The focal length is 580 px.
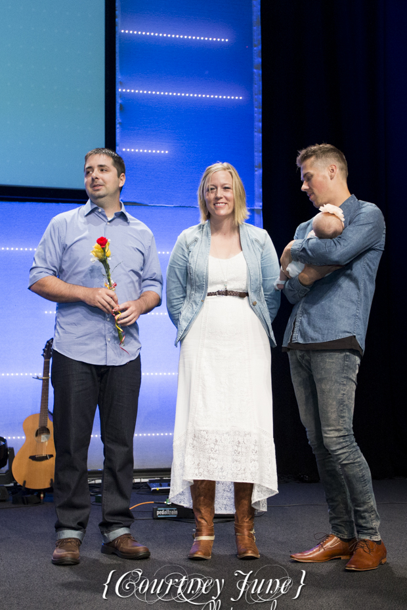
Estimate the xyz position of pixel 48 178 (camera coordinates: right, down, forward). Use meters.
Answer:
(-1.08, -0.88, 4.04)

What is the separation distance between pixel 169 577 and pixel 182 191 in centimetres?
288

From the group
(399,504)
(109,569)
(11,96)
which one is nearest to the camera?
(109,569)

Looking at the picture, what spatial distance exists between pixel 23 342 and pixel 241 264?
2118 millimetres

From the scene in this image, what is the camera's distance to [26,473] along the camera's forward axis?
3535 millimetres

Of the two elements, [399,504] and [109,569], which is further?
[399,504]

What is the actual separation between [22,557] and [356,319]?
1.67 m

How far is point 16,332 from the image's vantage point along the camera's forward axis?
13.2 feet

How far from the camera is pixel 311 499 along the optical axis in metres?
3.53

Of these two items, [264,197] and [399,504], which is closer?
[399,504]

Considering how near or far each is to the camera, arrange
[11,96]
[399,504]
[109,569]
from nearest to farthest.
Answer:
1. [109,569]
2. [399,504]
3. [11,96]

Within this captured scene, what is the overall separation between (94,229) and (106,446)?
0.96 m

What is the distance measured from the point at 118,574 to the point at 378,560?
99cm

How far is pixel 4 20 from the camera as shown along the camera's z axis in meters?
4.05

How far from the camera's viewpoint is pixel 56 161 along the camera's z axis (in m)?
4.06

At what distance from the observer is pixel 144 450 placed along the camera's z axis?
4133 millimetres

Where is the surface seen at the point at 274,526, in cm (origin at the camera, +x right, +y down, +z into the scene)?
(36, 112, 291)

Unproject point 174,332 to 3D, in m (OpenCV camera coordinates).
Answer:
(-0.21, 0.20, 4.30)

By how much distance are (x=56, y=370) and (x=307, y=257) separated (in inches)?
45.5

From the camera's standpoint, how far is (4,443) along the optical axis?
3641mm

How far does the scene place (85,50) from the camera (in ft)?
13.7

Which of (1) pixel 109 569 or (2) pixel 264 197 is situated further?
(2) pixel 264 197

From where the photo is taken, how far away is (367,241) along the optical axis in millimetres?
2255
